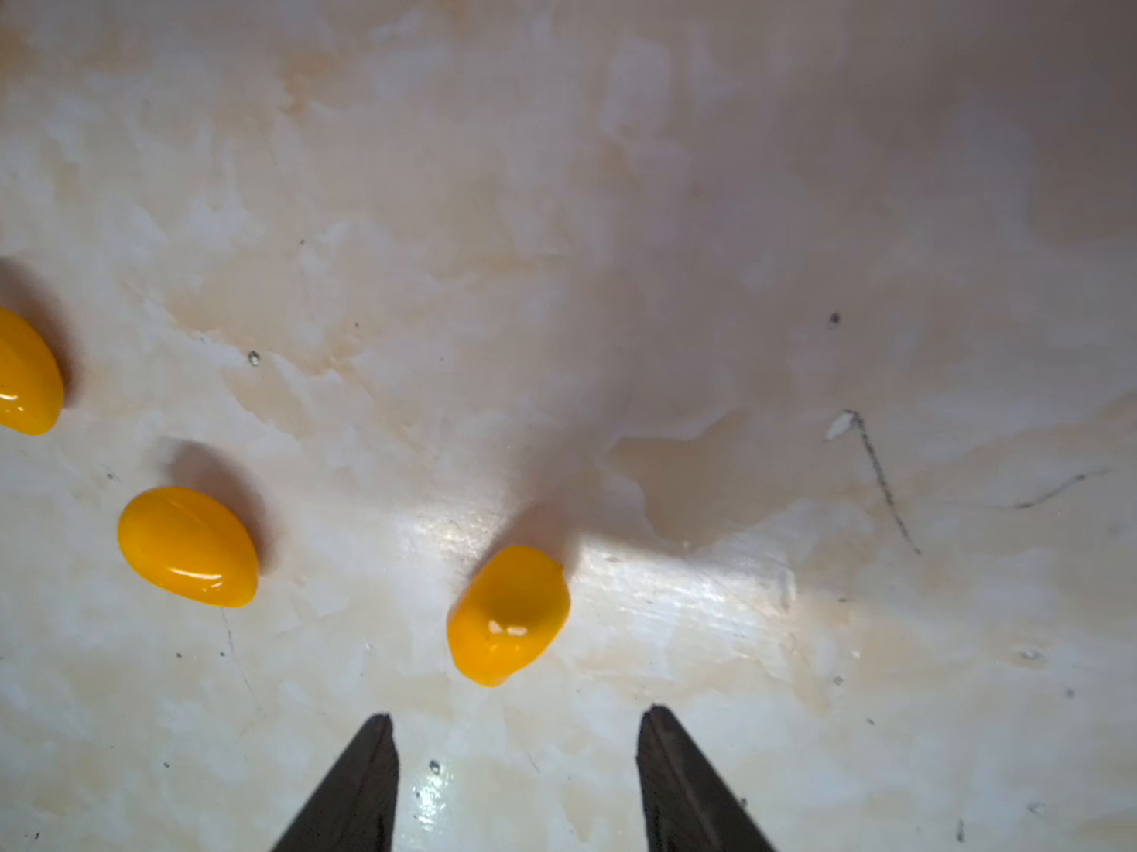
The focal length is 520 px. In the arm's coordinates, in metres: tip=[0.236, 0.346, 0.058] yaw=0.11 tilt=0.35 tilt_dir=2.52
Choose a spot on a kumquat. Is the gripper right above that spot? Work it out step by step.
Kumquat: at (508, 616)
Going straight down, the gripper lands at: (543, 647)
Gap right in the image ~ -0.008 m
Gap up in the image ~ 0.008 m
Image right, in the arm's axes = (cos(yaw), sin(yaw)) = (cos(0.11), sin(0.11)) = (0.994, 0.110)
Image up, in the arm's axes = (-sin(yaw), cos(yaw)) = (-0.110, 0.994)
Move = gap right * image right + gap up * image up = -0.008 * (0.994, 0.110) + 0.008 * (-0.110, 0.994) = (-0.009, 0.007) m
Goal = tip + move = (0.236, 0.346) + (-0.009, 0.007) = (0.227, 0.353) m
Distance to move = sqrt((-0.009)**2 + 0.007**2) = 0.011 m
Lined up (within 0.02 m)? 0.011 < 0.02, so yes
